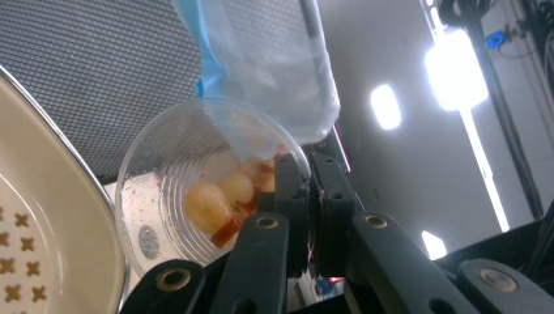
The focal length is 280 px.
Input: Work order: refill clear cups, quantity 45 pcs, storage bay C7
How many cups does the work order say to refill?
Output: The work order says to refill 45 pcs.
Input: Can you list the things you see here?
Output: clear cup, pale round pieces, black gripper, cream dish with holes, clear bag, grey mesh surface, bright lights
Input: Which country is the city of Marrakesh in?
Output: Morocco
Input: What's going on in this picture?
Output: A black gripper is at the rim of a clear cup holding pale round pieces and some reddish-brown bits, beside a cream dish with holes and a clear bag.
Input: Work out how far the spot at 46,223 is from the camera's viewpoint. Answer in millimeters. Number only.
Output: 132
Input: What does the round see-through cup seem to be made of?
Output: It seems to be made of clear plastic.
